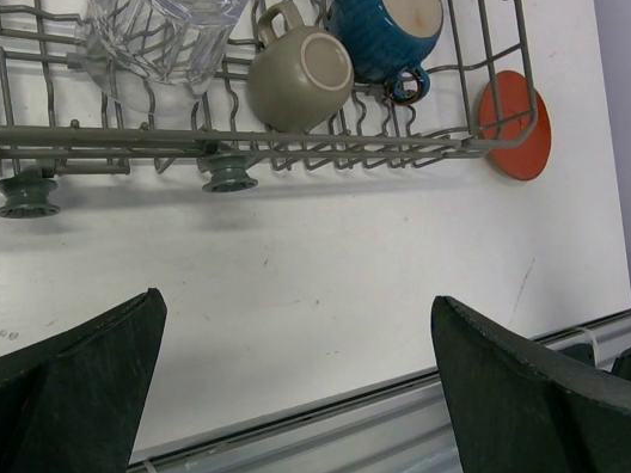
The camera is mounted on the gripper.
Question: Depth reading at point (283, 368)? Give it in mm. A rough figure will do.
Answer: Roughly 346 millimeters.

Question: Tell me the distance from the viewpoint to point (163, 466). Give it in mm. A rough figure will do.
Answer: Roughly 293 millimeters.

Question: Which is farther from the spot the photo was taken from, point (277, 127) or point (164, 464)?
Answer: Point (277, 127).

